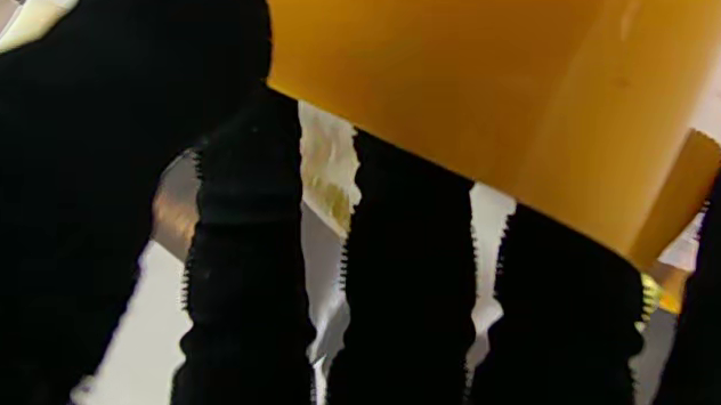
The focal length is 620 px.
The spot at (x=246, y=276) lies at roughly 4.8in from the camera.
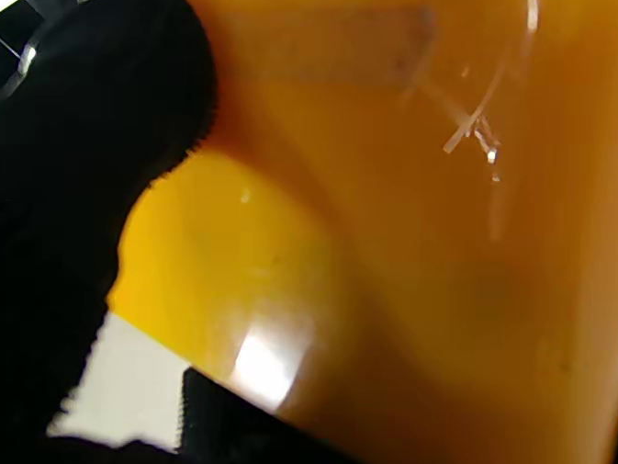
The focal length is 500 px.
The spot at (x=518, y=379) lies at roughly 2.7in from the camera.
